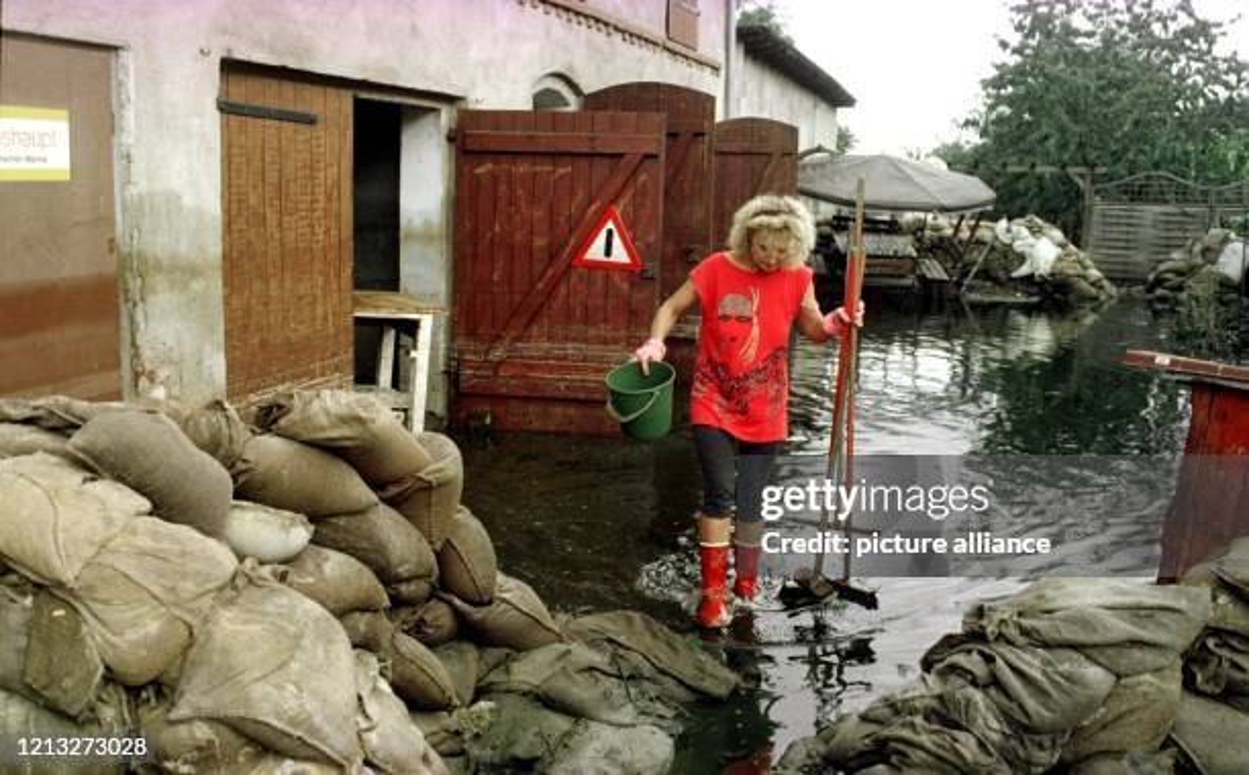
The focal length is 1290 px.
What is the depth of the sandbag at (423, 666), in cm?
383.6
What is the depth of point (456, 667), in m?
4.148
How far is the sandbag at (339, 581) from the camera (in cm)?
366.4
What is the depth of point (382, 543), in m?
3.928
